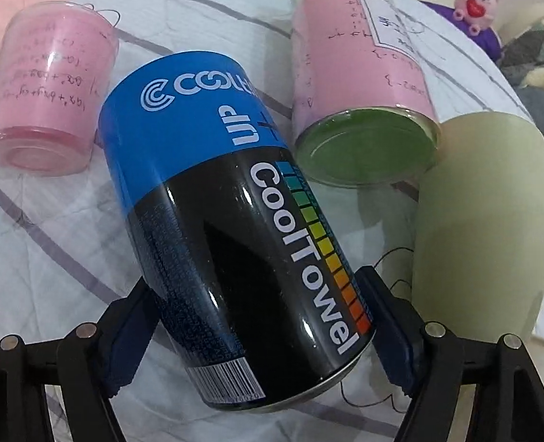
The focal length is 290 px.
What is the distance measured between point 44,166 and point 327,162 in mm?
133

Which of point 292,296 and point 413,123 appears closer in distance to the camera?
point 292,296

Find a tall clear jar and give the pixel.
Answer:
(361, 79)

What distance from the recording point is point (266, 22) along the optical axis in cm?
17.2

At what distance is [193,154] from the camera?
76 millimetres

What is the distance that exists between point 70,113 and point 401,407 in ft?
0.68

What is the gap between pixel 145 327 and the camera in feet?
0.29

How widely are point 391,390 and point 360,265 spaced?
69mm

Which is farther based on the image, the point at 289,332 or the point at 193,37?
the point at 193,37

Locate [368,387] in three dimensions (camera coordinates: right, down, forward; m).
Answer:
(0.047, 0.082, 0.122)

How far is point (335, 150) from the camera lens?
116mm

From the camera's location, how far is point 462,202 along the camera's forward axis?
103 millimetres

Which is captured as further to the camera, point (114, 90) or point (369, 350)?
point (369, 350)

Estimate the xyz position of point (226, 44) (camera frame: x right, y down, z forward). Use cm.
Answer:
(-2.8, -11.1, 16.0)

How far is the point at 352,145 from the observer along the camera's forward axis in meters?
0.11

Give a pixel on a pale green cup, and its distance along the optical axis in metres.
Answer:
(485, 222), 0.094 metres

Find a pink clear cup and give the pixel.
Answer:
(45, 89)

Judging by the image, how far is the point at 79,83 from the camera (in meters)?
0.10

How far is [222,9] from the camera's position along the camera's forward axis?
6.68 inches

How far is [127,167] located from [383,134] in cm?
9.0
